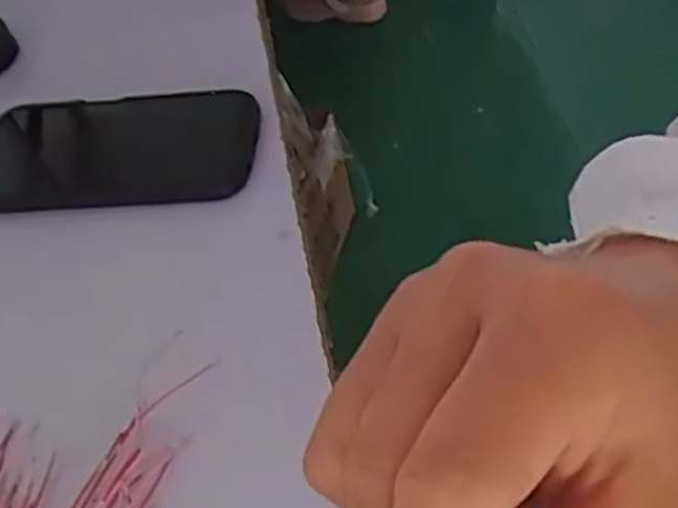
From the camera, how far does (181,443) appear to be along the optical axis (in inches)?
15.33

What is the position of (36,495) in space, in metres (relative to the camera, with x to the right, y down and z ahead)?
(-0.137, 0.109, 0.385)

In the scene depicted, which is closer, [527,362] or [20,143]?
[527,362]

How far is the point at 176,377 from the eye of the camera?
41.0 cm

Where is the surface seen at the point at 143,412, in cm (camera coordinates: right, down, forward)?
(-9.2, 7.5, 39.9)

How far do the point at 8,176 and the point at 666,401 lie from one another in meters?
0.44

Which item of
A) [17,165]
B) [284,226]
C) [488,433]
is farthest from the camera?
[17,165]

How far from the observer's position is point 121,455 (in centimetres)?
38.6

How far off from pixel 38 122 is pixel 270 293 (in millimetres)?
191

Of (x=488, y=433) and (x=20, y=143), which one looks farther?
(x=20, y=143)

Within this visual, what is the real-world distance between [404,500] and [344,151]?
1.25 m

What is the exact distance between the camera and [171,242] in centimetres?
47.5

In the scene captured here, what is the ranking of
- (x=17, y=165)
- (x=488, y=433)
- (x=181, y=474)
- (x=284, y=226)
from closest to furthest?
(x=488, y=433)
(x=181, y=474)
(x=284, y=226)
(x=17, y=165)

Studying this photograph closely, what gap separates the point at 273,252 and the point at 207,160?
0.07 meters

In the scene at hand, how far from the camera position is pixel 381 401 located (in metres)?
0.16

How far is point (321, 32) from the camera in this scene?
7.364ft

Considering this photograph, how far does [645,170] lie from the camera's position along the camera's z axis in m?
0.28

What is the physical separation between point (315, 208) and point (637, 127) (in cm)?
159.7

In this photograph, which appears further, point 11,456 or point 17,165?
point 17,165

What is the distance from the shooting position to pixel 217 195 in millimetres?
476

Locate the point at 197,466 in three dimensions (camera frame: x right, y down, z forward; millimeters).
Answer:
(-64, 96, 384)

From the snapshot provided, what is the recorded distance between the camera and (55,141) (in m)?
0.52

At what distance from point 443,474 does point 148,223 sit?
1.226 feet
